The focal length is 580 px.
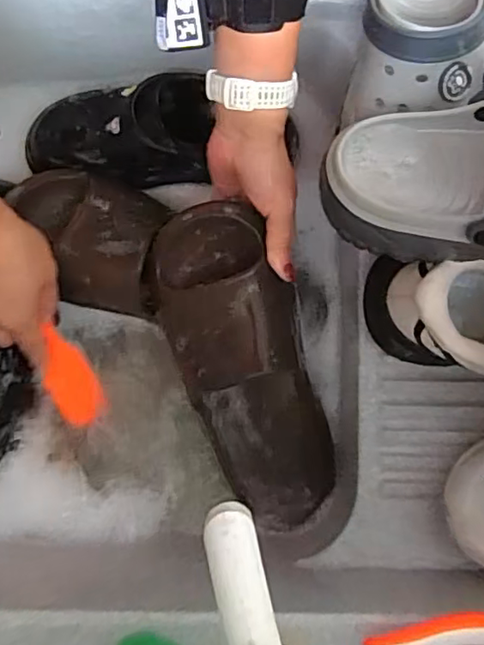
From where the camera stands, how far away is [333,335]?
0.556 meters

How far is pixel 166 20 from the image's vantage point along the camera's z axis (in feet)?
1.159

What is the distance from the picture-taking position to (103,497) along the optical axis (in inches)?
21.79

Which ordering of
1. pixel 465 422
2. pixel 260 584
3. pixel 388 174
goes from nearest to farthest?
pixel 260 584 < pixel 388 174 < pixel 465 422

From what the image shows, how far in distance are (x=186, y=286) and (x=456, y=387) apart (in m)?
0.234

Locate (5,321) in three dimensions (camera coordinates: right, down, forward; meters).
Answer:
(-0.178, -0.008, 0.466)

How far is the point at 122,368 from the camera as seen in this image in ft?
1.928

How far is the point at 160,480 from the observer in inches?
22.40

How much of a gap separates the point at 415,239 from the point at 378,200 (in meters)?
0.035

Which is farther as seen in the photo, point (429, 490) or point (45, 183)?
point (45, 183)

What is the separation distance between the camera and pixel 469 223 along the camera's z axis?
337mm

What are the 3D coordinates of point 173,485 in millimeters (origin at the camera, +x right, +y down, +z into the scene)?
(-57, 132, 561)

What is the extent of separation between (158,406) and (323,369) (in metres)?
0.158

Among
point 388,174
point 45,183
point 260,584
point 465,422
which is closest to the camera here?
point 260,584

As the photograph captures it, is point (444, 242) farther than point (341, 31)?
No

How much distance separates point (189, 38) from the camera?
361 mm

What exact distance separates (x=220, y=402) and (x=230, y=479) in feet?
0.210

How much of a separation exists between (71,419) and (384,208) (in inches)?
13.81

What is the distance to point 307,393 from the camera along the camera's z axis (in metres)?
0.523

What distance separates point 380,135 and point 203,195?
24.2cm

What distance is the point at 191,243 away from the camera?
49.0 centimetres

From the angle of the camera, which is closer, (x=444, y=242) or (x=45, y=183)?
(x=444, y=242)

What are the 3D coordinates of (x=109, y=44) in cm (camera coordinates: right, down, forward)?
(-12.7, -26.8, 51.9)
